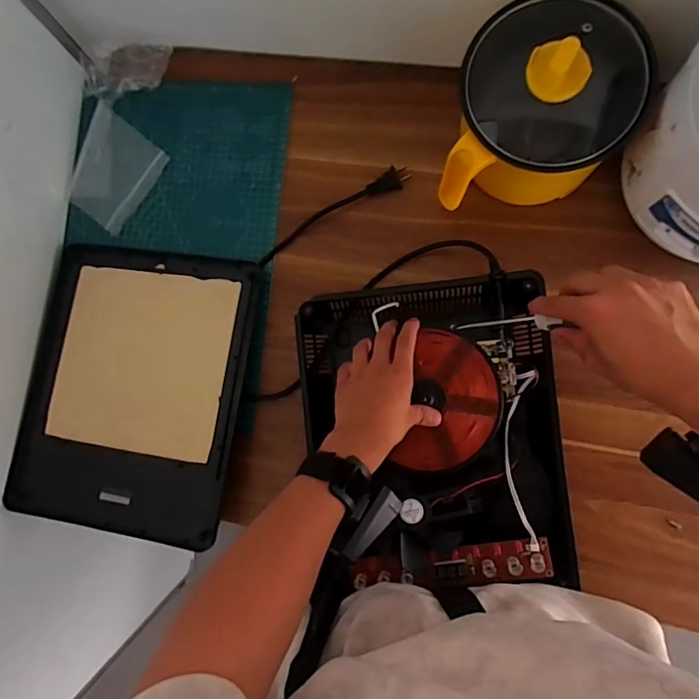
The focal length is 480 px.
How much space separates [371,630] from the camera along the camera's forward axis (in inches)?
16.15

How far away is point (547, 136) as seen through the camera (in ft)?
1.752

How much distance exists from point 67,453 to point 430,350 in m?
0.469

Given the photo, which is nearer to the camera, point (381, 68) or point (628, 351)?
point (628, 351)

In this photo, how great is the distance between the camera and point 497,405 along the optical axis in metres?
0.520

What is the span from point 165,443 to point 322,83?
1.608ft

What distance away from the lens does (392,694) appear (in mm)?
287

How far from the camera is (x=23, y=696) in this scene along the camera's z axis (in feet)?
2.074

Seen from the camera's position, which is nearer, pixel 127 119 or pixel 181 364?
pixel 181 364

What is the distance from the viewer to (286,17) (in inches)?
27.13

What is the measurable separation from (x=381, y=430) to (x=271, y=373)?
213 mm

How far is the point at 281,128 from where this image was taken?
0.618 metres

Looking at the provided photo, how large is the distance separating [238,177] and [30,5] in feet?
0.973

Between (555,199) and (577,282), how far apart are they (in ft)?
0.681

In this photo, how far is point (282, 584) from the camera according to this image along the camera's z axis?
319 mm

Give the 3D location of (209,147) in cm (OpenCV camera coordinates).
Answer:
(-18.3, -26.5, 63.2)

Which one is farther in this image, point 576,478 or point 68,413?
point 68,413

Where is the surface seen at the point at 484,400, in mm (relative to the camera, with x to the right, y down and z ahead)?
(145, 55, 520)

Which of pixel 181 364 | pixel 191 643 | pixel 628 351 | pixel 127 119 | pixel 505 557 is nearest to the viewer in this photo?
pixel 191 643

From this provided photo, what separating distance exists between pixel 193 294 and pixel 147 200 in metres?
0.153

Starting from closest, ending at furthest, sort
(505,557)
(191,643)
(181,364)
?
(191,643) < (505,557) < (181,364)

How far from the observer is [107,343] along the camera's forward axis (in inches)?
23.70

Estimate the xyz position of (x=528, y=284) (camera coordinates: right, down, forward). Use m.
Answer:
(0.195, -0.071, 0.526)
